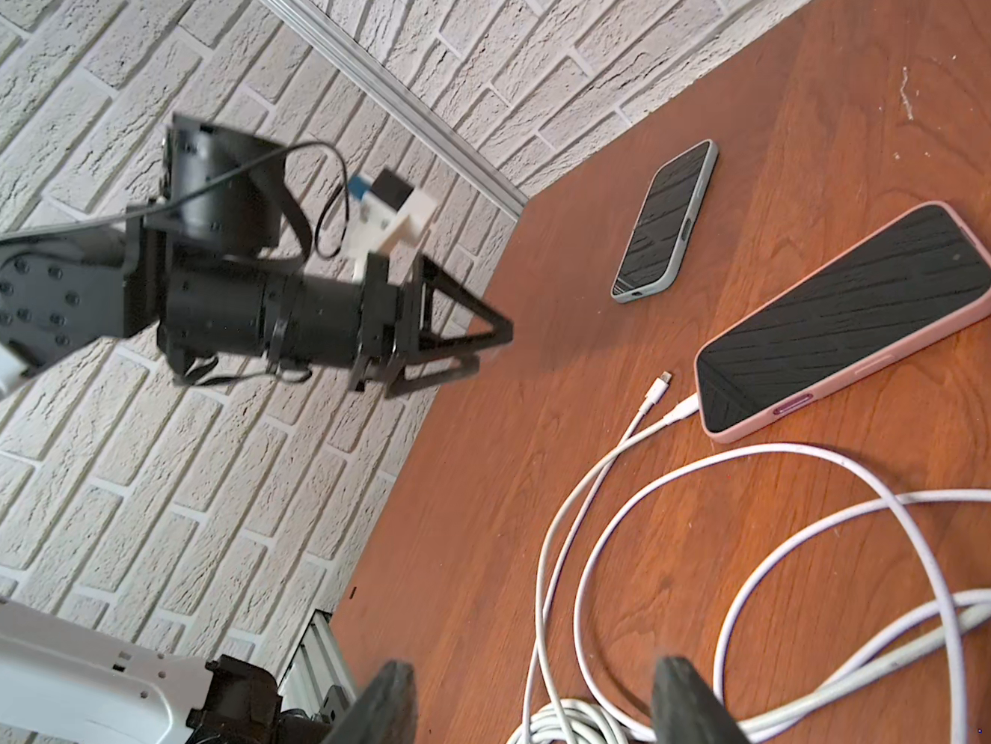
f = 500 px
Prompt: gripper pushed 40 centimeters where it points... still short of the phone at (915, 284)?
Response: No

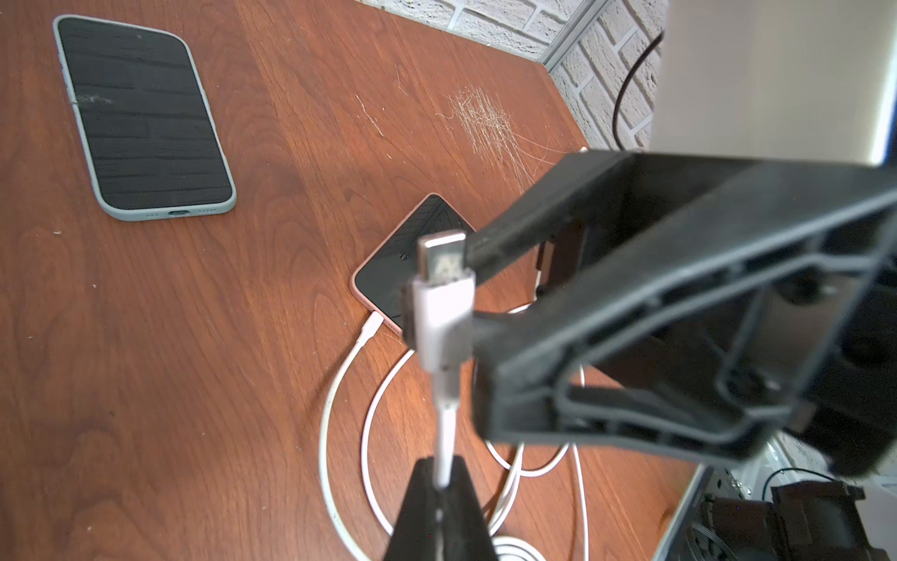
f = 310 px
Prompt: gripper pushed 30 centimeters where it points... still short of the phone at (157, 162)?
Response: No

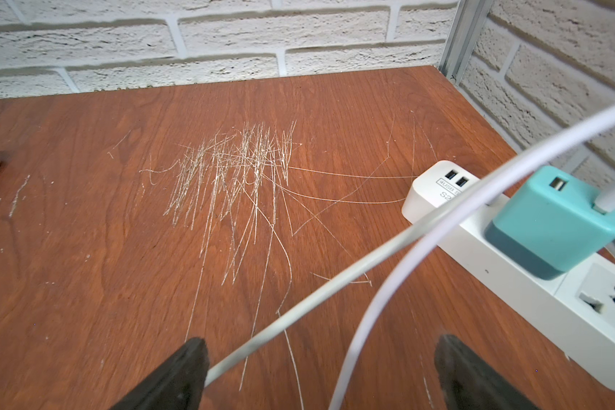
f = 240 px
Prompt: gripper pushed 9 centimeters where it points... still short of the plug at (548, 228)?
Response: No

